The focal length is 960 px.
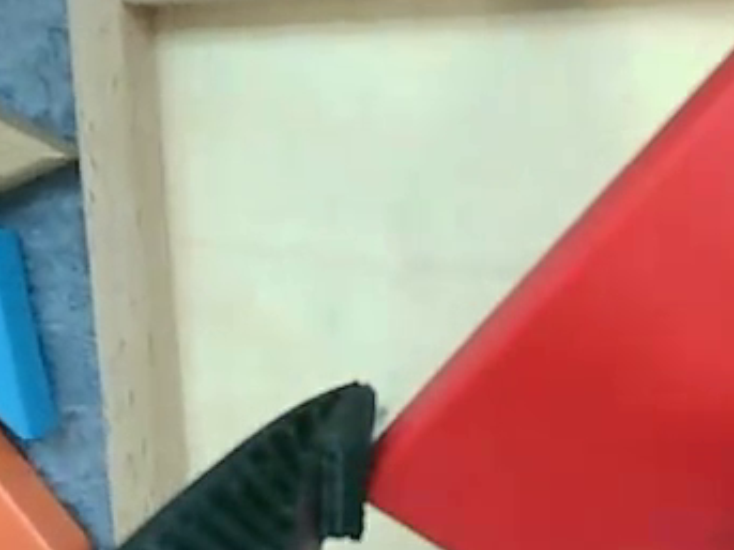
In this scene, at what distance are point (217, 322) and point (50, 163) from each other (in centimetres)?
3.7

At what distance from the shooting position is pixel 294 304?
15.3 centimetres

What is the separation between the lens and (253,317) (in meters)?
0.155

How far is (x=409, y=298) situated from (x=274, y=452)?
42 mm

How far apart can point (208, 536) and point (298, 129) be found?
67 mm

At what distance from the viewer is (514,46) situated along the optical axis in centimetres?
13.1

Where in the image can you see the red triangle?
(617,403)

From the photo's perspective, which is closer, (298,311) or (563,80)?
(563,80)

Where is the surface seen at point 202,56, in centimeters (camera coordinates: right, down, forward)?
(-2.5, -3.3, 14.9)

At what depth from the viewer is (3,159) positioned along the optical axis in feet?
0.526

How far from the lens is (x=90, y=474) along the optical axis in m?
0.177

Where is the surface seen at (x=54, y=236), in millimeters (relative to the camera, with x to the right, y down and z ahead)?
(-52, -7, 170)

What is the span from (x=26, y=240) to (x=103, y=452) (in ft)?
0.127

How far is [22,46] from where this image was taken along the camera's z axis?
0.165m

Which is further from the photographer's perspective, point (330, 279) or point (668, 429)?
point (330, 279)

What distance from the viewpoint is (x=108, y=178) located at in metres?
0.154

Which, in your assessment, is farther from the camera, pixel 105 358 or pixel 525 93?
pixel 105 358

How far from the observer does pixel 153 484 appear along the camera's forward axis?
16.1 centimetres
